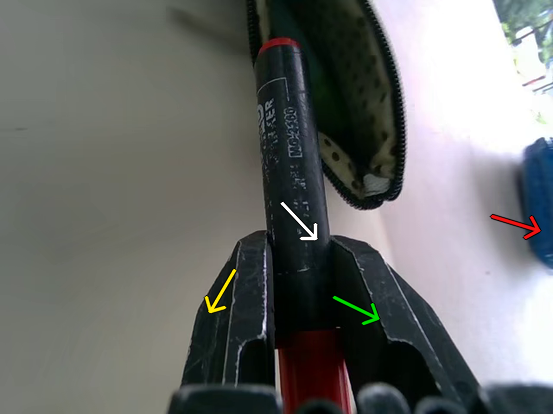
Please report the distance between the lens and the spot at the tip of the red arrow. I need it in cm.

36.1 cm

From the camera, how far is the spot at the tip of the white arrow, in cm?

8.8 cm

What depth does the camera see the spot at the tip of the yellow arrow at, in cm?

6.3 cm

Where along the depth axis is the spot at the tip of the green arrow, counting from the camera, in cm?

6.1 cm

